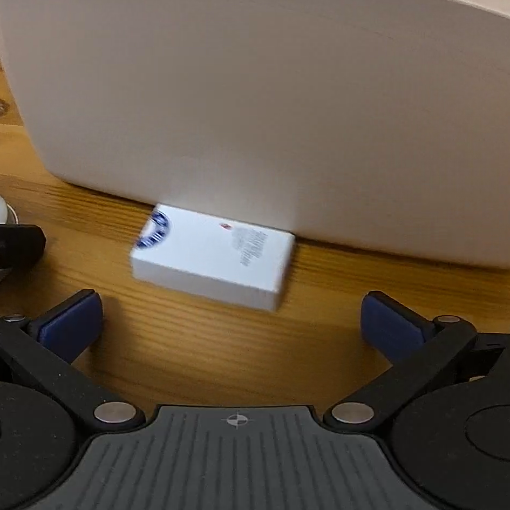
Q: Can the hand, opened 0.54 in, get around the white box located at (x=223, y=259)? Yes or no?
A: No
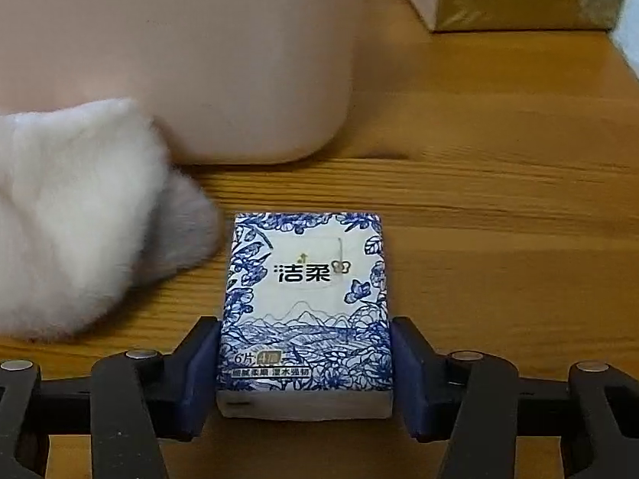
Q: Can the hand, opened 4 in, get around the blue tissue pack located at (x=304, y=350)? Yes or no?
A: Yes
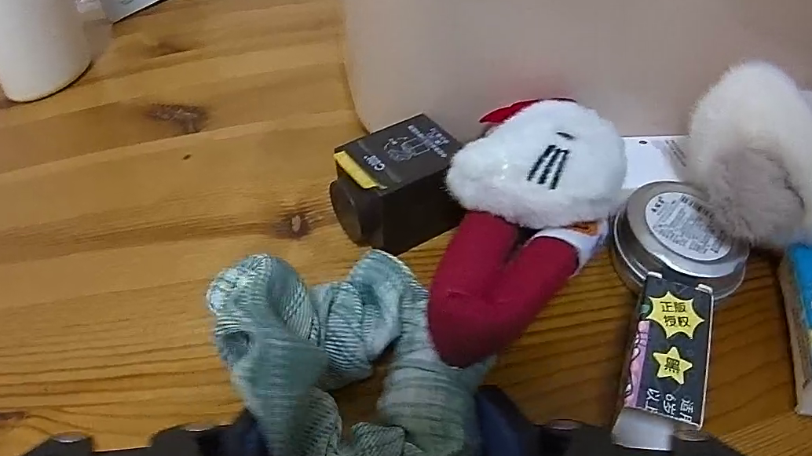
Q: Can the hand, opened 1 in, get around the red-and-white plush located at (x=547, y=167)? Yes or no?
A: No
